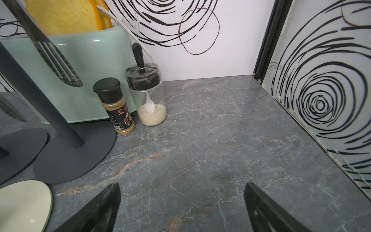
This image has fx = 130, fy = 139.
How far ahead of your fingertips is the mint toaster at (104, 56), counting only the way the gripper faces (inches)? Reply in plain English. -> About 7.0 inches along the axis.
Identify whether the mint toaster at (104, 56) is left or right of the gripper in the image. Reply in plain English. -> Left, no doubt.
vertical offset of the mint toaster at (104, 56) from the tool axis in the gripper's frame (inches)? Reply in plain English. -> Moving 2.9 inches up aligns it.
